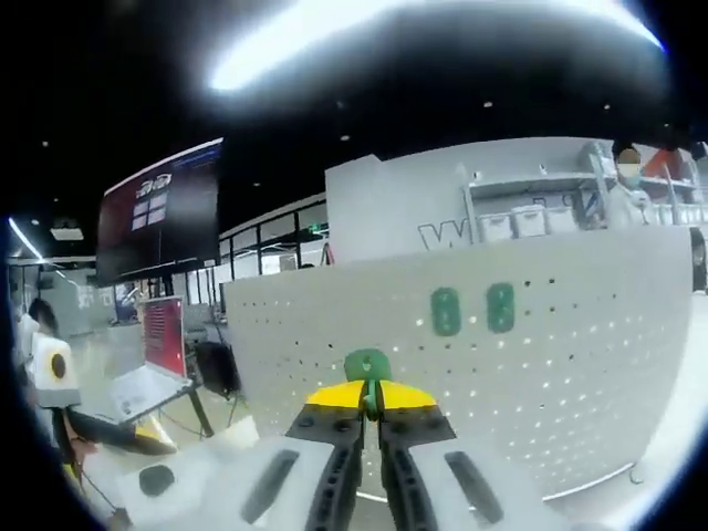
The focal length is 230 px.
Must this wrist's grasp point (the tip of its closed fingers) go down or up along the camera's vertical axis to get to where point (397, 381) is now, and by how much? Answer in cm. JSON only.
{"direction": "down", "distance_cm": 5.8}

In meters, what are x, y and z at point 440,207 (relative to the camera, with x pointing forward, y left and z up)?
(2.574, -0.852, 0.754)

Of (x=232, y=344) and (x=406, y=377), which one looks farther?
(x=232, y=344)

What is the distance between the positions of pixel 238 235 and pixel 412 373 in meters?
5.716

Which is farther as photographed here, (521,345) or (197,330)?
(197,330)

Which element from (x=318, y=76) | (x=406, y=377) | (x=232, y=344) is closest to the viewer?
(x=406, y=377)

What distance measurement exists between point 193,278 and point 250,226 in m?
2.209

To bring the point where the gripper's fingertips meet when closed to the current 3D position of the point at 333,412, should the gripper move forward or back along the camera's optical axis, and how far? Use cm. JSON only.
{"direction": "back", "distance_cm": 5.5}

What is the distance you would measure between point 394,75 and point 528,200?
1915 millimetres

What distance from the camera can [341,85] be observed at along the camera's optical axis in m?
1.571

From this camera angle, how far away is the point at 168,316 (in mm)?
502

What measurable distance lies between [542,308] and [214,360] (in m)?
2.843

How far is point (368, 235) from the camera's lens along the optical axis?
9.252ft

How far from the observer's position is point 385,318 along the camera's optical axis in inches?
8.92

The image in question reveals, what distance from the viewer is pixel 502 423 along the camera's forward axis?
17.7 cm

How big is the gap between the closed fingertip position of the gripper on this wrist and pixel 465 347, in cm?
10.5

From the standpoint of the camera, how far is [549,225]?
158.0 centimetres

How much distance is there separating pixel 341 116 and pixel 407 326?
243.8 cm

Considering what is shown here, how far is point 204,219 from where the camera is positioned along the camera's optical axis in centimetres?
46.1

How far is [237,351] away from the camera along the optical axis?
0.339m

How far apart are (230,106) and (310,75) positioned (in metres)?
0.825

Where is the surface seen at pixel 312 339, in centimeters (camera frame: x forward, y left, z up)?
(26.5, 6.6, -8.0)

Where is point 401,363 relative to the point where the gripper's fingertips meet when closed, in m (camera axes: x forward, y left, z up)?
(0.094, -0.022, -0.036)

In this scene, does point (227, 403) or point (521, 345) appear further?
point (227, 403)

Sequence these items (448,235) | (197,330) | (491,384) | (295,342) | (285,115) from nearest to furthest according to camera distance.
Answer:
(491,384)
(295,342)
(285,115)
(448,235)
(197,330)

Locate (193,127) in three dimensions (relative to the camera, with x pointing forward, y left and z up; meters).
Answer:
(1.569, 1.823, 1.506)

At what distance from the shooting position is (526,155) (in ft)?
6.863
